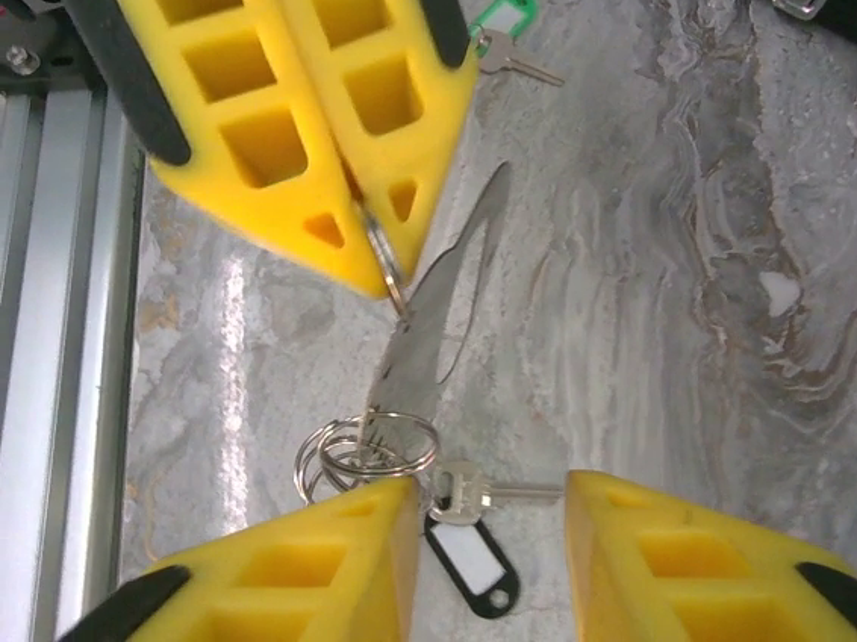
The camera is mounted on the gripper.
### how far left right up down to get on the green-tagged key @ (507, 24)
12 mm right, 60 mm up

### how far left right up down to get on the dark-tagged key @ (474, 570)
5 mm left, 128 mm down

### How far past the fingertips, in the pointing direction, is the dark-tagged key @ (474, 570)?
90 mm

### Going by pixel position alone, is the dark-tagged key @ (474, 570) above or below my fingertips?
below

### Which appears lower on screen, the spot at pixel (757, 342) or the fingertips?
the fingertips

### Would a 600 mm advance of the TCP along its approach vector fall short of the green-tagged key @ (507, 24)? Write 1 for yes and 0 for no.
0

